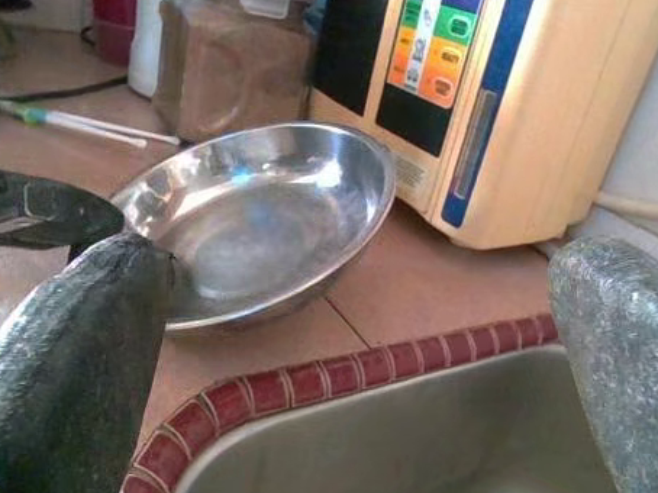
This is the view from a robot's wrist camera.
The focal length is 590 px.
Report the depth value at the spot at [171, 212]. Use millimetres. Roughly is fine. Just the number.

320

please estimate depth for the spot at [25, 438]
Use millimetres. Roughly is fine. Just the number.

57

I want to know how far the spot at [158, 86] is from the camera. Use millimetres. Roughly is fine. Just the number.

522

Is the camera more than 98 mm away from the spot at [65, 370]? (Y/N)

N

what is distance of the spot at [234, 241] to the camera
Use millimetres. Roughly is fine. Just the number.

295

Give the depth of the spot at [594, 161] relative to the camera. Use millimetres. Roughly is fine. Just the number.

417

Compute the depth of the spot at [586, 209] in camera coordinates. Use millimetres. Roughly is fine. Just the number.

459

